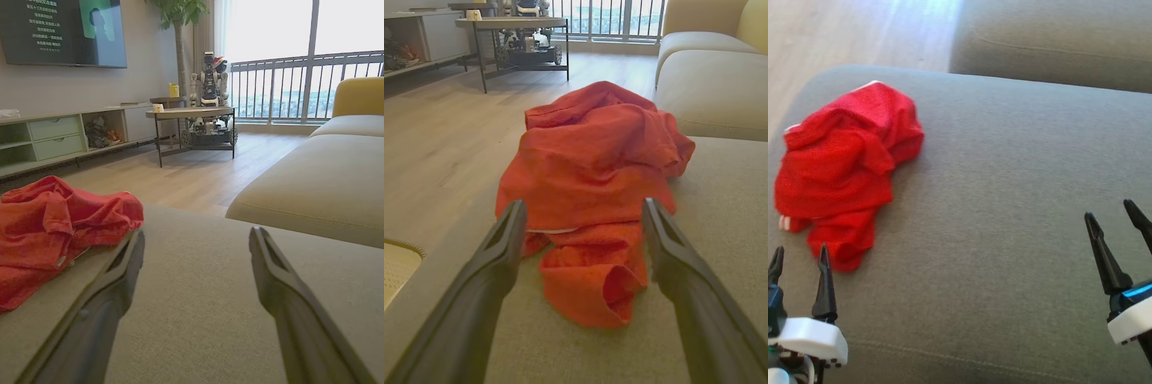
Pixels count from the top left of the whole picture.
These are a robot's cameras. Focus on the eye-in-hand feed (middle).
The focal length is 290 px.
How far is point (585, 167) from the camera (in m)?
0.234
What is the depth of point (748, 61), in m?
1.238
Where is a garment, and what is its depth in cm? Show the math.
Position in the image: (593, 182)
Edge pixels: (548, 301), (626, 89)
Size in pixels = √((626 − 548)² + (301 − 89)²) = 226 px
Actual size ≈ 20.5 cm
Distance = focal length × actual size / size in pixels = 290 × 20.5 / 226 = 26.3 cm
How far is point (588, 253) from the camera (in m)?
0.230
